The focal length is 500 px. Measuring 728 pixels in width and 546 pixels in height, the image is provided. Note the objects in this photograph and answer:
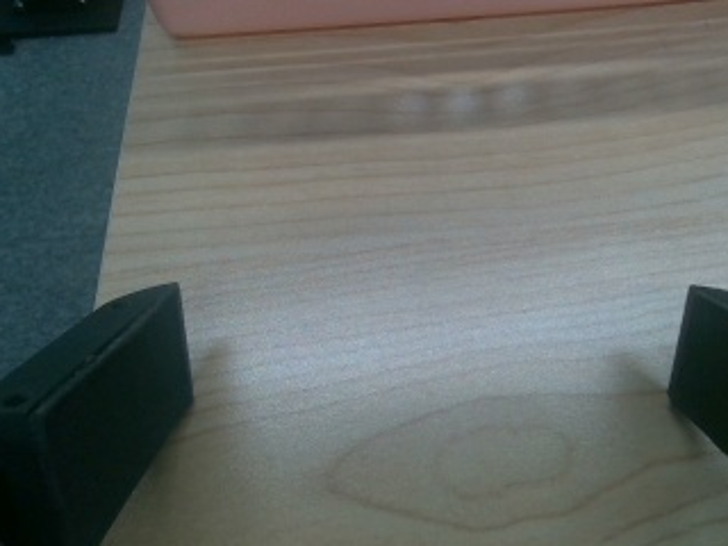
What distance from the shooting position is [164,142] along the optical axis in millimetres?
128

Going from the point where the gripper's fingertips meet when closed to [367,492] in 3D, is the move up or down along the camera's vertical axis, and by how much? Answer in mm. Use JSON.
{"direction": "down", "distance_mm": 32}

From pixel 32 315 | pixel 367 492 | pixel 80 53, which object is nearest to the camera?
pixel 367 492

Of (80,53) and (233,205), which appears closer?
(233,205)

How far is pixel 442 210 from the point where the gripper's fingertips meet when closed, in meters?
0.023

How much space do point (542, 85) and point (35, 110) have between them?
1097 mm

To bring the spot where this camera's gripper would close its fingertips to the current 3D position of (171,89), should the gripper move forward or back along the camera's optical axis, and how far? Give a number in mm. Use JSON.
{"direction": "forward", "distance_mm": 23}

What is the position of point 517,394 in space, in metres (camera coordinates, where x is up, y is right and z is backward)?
(-0.024, 0.030, -0.096)

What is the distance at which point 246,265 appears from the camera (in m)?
0.111

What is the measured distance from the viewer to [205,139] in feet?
0.419

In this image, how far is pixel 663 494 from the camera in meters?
0.086

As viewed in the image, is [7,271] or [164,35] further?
[7,271]

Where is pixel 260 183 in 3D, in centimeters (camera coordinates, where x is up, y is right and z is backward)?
(2.2, -2.5, -12.1)

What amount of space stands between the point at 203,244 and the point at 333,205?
31mm

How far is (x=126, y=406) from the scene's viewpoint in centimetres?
6.8

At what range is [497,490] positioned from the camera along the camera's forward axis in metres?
0.088

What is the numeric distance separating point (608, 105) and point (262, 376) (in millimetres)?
111

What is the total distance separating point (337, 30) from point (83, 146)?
931 millimetres

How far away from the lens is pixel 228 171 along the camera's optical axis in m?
0.123

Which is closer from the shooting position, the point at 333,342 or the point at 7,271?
the point at 333,342

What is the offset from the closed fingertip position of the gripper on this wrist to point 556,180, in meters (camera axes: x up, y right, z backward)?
(0.030, 0.033, -0.005)

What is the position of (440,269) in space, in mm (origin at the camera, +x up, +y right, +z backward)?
(1, 17, -109)

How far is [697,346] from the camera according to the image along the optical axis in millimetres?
78

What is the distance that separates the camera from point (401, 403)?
0.096 m

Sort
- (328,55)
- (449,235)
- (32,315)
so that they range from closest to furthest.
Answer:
(449,235) < (328,55) < (32,315)

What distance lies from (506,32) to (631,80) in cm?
3.8

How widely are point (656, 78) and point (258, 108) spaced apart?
4.29 inches
